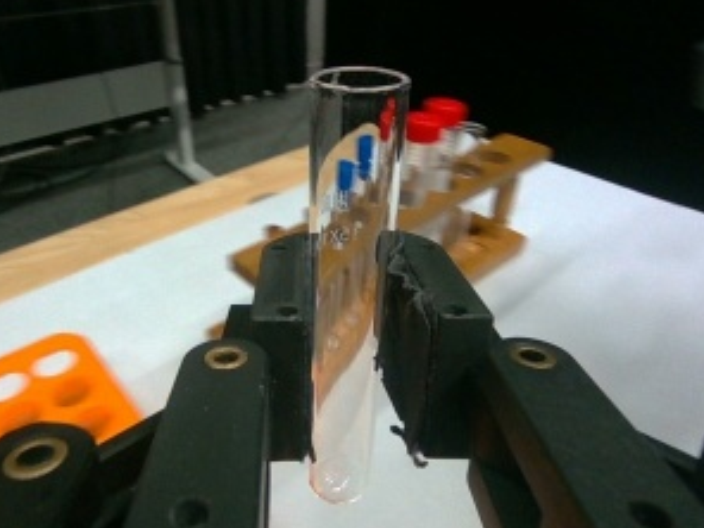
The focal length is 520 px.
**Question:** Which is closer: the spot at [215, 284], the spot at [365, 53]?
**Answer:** spot at [215, 284]

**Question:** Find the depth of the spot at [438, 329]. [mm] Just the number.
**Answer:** 73

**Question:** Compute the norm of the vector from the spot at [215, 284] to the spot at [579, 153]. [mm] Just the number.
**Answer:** 885

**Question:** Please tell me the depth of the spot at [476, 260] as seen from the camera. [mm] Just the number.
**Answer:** 374

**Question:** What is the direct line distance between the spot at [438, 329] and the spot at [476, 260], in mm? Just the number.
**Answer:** 311

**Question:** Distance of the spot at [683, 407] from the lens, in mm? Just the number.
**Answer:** 296

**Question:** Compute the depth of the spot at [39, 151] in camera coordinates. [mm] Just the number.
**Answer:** 1924

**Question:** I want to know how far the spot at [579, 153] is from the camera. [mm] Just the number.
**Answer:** 1031

